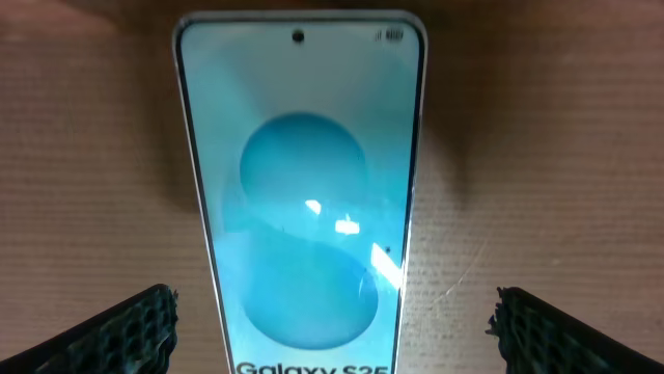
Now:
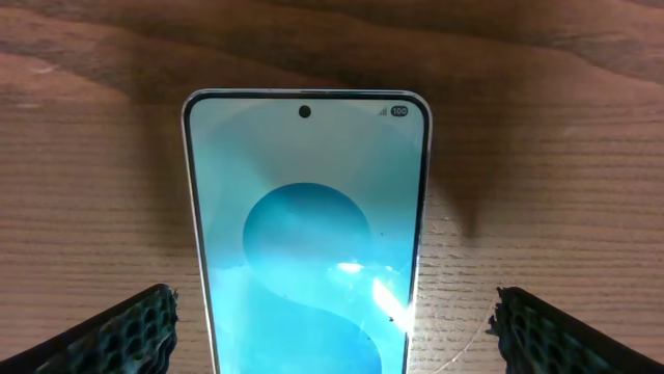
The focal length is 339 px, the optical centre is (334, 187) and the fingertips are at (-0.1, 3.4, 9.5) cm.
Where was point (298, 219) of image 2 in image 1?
[293, 153]
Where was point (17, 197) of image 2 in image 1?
[14, 138]
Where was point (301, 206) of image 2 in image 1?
[296, 138]
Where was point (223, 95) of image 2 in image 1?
[213, 19]
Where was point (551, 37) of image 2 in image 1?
out of view
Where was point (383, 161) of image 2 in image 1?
[378, 89]
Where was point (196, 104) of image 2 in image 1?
[186, 30]
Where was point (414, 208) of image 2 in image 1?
[409, 139]
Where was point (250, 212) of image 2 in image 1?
[246, 144]
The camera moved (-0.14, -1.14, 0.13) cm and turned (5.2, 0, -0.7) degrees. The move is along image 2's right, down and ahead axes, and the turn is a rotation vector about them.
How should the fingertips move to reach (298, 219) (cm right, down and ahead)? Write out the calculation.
Same point in image 1: (293, 153)
Lens distortion: small
Corrected for the turn = (293, 153) rotated by (-5.2, 0, 0.7) degrees = (293, 183)
Shift in y = 183 - 219 = -36 px
Pixels from centre = 183 - 187 = -4 px
Depth = (focal length * move down - pixels from centre * move ahead) / shift = (339 * (-1.14) - (-4) * 0.13) / (-36) = (-386.46 - (-0.52)) / (-36) = -385.94 / (-36) = 10.7 cm
Right of the camera = (x - centre x) * depth / focal length = (298 - 334) * 10.7 / 339 = -1.1 cm
Down from the camera = (y - centre y) * depth / focal length = (219 - 187) * 10.7 / 339 = 1.0 cm
From the fingertips = (right, down, depth) - fingertips = (-1.1, 1.0, 10.7) - (-0.1, 3.4, 9.5) = (-1.0, -2.4, 1.2) cm
Between the fingers? no
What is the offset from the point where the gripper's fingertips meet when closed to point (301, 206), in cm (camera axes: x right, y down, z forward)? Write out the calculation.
Same point in image 1: (296, 138)
Lens distortion: small
Corrected for the turn = (296, 138) rotated by (-5.2, 0, 0.7) degrees = (297, 169)
Shift in y = 169 - 206 = -37 px
Pixels from centre = 169 - 187 = -18 px
Depth = (focal length * move down - pixels from centre * move ahead) / shift = (339 * (-1.14) - (-18) * 0.13) / (-37) = (-386.46 - (-2.34)) / (-37) = -384.12 / (-37) = 10.4 cm
Right of the camera = (x - centre x) * depth / focal length = (301 - 334) * 10.4 / 339 = -1.0 cm
Down from the camera = (y - centre y) * depth / focal length = (206 - 187) * 10.4 / 339 = 0.6 cm
From the fingertips = (right, down, depth) - fingertips = (-1.0, 0.6, 10.4) - (-0.1, 3.4, 9.5) = (-0.9, -2.8, 0.9) cm
Between the fingers? no
